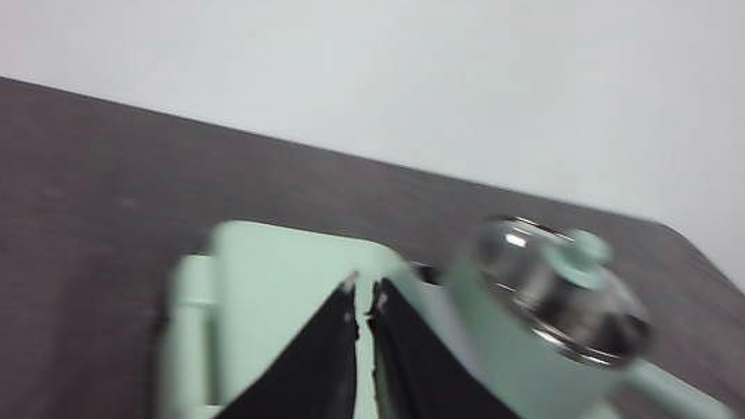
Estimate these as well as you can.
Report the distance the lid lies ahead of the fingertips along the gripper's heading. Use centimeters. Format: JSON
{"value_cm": 31.1}
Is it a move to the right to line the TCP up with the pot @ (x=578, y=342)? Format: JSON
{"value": true}
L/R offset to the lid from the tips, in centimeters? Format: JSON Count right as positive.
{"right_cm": 14.0}
